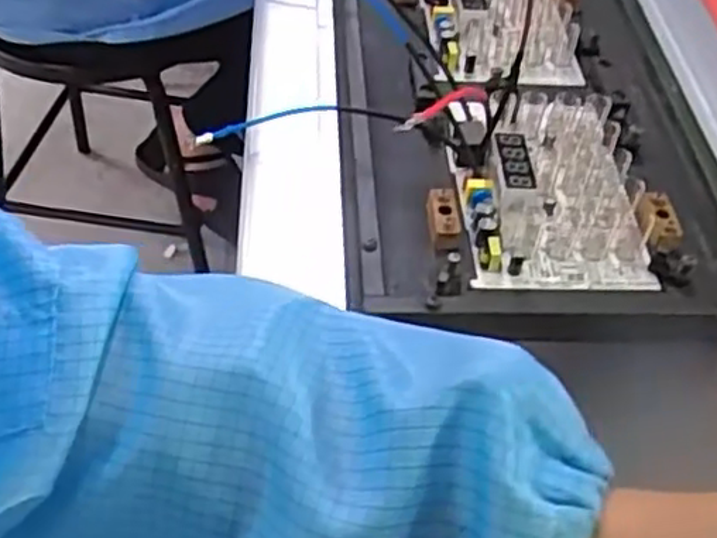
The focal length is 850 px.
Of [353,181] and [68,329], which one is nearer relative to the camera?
[68,329]

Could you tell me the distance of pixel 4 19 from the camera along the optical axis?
0.97m

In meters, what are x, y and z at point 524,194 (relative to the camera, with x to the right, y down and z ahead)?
(0.083, -0.037, 0.421)

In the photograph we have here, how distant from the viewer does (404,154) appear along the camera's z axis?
447 mm

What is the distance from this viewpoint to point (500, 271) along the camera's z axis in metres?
0.40

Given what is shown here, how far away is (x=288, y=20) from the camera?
57.6 cm

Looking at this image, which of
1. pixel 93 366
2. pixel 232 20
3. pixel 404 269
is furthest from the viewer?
pixel 232 20

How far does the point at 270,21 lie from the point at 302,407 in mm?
387

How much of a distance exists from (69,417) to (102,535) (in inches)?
1.63

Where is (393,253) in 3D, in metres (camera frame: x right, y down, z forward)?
(0.017, -0.007, 0.405)

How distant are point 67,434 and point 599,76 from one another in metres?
0.38

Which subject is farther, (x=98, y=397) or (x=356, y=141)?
(x=356, y=141)

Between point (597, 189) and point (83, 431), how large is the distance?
27.7 cm

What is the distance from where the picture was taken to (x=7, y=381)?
0.869 feet

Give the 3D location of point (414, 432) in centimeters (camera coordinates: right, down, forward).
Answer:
(1.6, 4.6, 24.1)

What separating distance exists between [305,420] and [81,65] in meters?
0.87

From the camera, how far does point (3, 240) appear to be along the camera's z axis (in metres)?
0.28

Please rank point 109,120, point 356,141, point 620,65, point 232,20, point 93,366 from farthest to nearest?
1. point 109,120
2. point 232,20
3. point 620,65
4. point 356,141
5. point 93,366

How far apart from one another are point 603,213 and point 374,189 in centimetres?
11.5

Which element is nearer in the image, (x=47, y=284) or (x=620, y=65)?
(x=47, y=284)

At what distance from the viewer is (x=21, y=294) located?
27.5 cm

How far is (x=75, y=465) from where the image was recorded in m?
0.27

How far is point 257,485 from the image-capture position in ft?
0.84
